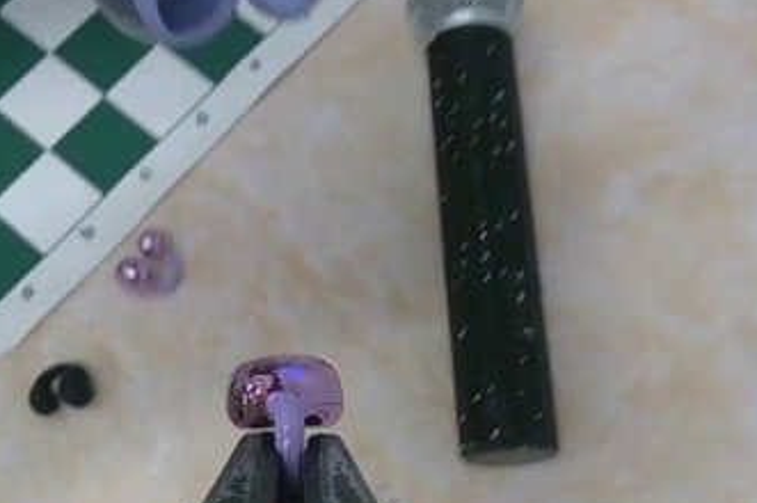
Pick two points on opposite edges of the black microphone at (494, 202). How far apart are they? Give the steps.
True size ≈ 3.6 cm
Edges: (440, 207), (529, 200)
Apparent size = √((529 − 440)² + (207 − 200)²) = 89 px
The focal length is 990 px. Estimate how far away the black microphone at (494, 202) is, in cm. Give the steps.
Depth = focal length × true size / apparent size = 990 × 3.6 / 89 = 40.0 cm
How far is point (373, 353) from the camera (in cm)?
41.9
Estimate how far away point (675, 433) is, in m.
0.405
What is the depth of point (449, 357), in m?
0.418
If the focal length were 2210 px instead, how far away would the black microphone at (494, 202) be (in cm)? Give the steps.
Depth = focal length × true size / apparent size = 2210 × 3.6 / 89 = 89.4 cm
